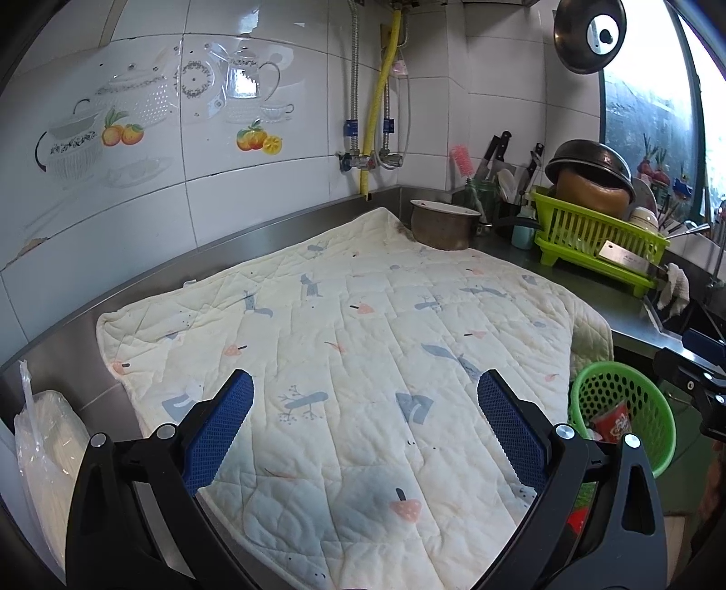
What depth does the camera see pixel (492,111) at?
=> 74.1 centimetres, roughly.
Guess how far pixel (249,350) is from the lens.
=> I'd estimate 34.6 centimetres.
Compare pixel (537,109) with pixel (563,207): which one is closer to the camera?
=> Pixel (563,207) is closer.
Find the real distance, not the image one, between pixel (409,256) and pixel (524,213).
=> I'd say 38.0 centimetres.
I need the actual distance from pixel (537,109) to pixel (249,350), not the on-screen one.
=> Roughly 104.4 centimetres in a straight line.
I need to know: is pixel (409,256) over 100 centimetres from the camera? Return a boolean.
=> false
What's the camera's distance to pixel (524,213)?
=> 67.5 centimetres or so.
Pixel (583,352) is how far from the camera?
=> Its depth is about 43.3 centimetres.
